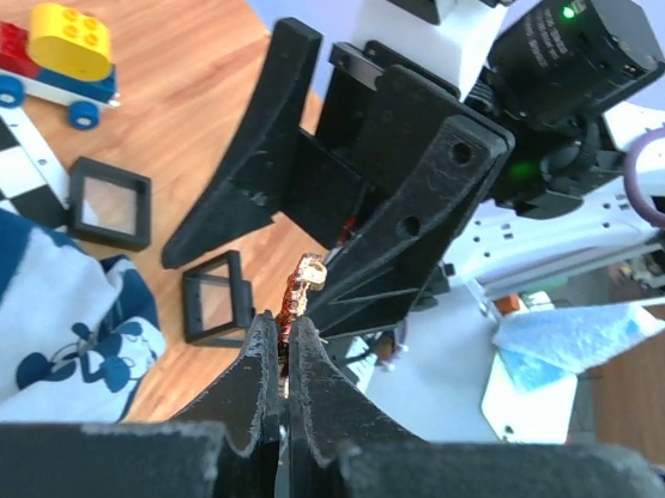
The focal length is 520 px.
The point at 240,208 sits 9.7 in from the camera.
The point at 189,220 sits 8.9 in from the camera.
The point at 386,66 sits 8.9 in from the camera.
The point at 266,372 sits 3.8 in from the camera.
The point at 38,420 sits 10.4 in from the camera.
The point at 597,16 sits 8.9 in from the camera.
